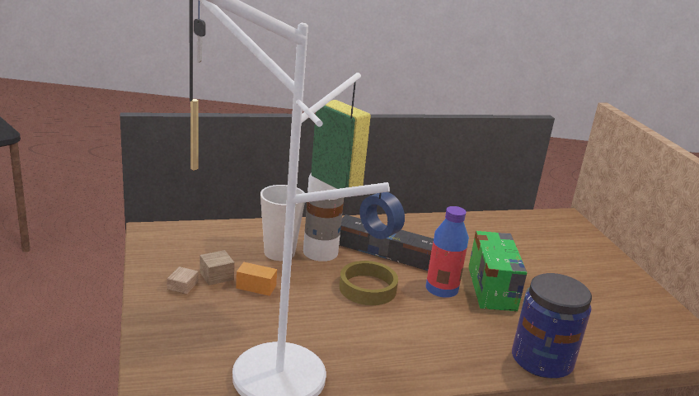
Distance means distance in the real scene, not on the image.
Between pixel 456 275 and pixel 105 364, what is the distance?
4.630 feet

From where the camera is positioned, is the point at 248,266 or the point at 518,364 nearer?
the point at 518,364

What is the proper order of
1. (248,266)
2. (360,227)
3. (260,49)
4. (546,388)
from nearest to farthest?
(260,49) → (546,388) → (248,266) → (360,227)

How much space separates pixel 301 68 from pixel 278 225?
0.448 meters

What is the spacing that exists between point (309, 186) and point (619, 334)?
530 mm

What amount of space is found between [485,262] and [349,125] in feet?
1.118

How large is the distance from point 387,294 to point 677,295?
0.498 metres

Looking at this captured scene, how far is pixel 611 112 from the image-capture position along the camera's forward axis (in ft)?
4.432

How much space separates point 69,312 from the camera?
7.696ft

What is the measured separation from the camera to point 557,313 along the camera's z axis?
3.051 feet

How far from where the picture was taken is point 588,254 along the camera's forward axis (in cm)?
130.4

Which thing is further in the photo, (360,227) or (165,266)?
(360,227)

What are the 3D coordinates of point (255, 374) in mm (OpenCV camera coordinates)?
(-119, 224, 905)

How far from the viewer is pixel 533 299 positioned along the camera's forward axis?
95.2 centimetres

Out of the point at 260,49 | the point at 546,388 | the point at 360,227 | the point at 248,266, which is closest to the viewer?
the point at 260,49

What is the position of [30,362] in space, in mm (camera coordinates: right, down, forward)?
(-946, 487, 2113)

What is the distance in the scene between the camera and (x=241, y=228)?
1267 mm

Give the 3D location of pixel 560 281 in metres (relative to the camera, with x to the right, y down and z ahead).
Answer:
(0.287, 0.114, 0.972)

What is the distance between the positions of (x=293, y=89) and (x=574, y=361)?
21.56 inches

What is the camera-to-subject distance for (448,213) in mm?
1085

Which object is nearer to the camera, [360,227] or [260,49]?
[260,49]

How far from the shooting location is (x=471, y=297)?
3.736 ft

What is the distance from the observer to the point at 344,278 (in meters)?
1.108
